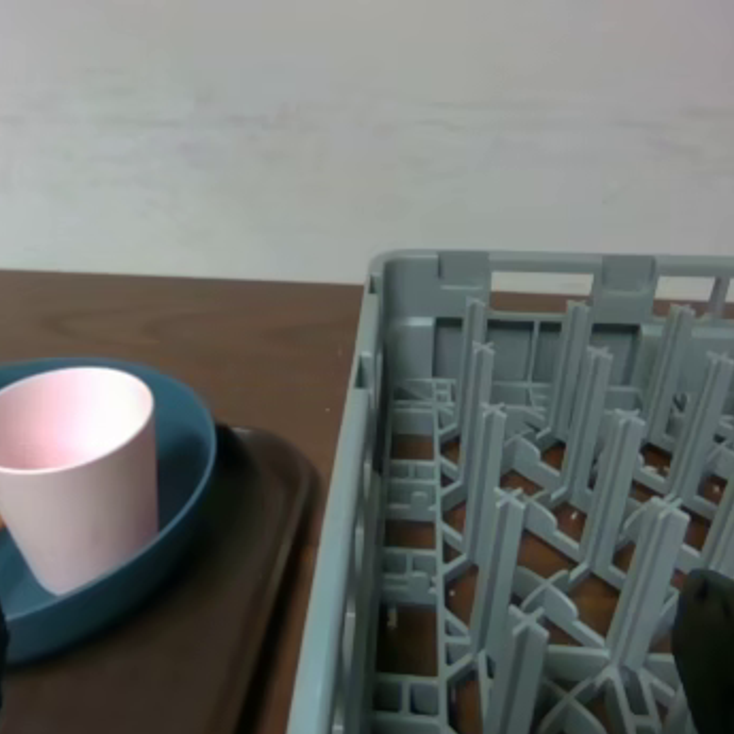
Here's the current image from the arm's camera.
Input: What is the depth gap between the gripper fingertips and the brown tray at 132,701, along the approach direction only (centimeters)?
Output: 12.0 centimeters
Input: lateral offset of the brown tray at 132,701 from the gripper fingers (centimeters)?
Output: left by 7.5 centimeters
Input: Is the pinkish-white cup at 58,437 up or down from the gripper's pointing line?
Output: down
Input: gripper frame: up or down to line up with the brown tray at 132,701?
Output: down
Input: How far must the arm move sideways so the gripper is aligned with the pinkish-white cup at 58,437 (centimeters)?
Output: left by 12.3 centimeters
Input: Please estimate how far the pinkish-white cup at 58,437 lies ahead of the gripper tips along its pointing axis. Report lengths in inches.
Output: 8.0 inches
